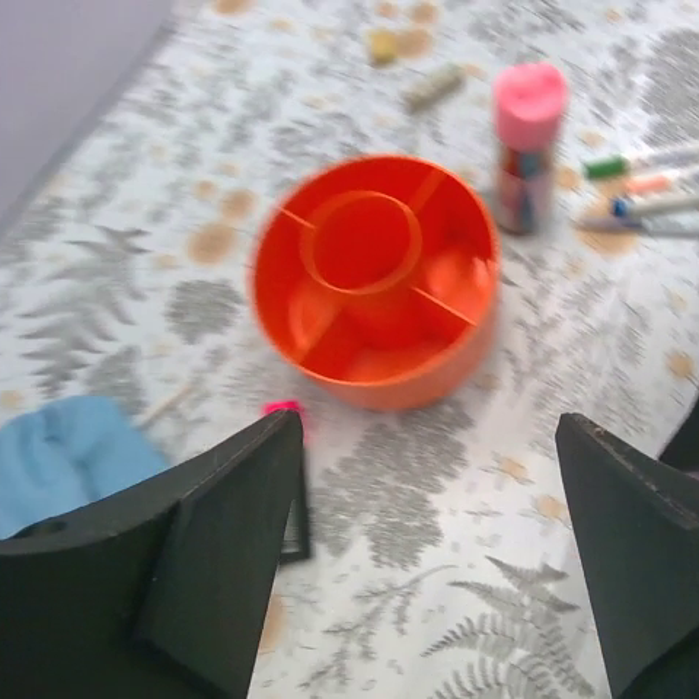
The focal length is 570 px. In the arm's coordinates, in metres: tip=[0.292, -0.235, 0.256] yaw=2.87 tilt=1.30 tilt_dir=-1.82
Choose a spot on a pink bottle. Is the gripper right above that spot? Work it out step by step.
Pink bottle: at (529, 91)
Going straight down, the gripper lands at: (468, 534)
Error right in the image ≈ 0.046 m
Error up in the image ≈ 0.228 m
Image right, in the arm's axes = (cos(yaw), sin(yaw)) = (cos(2.87), sin(2.87)) = (-0.963, 0.268)
Image up, in the arm's axes = (-sin(yaw), cos(yaw)) = (-0.268, -0.963)
Move = error right × image right + error up × image up = 0.046 × (-0.963, 0.268) + 0.228 × (-0.268, -0.963) = (-0.105, -0.207) m
Target = tip + move = (0.292, -0.235) + (-0.105, -0.207) = (0.187, -0.442) m
Distance to move = √((-0.105)² + (-0.207)²) = 0.232 m
Lined up (within 0.02 m)? 0.232 ≥ 0.02, so no
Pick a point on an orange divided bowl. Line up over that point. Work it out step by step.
Orange divided bowl: at (377, 262)
Going straight down, the gripper lands at: (468, 534)
Error right in the image ≈ -0.052 m
Error up in the image ≈ 0.162 m
Image right, in the arm's axes = (cos(yaw), sin(yaw)) = (cos(2.87), sin(2.87)) = (-0.963, 0.268)
Image up, in the arm's axes = (-sin(yaw), cos(yaw)) = (-0.268, -0.963)
Move = error right × image right + error up × image up = -0.052 × (-0.963, 0.268) + 0.162 × (-0.268, -0.963) = (0.007, -0.170) m
Target = tip + move = (0.292, -0.235) + (0.007, -0.170) = (0.299, -0.405) m
Distance to move = √(0.007² + (-0.170)²) = 0.170 m
Lined up already (within 0.02 m)? 0.170 ≥ 0.02, so no
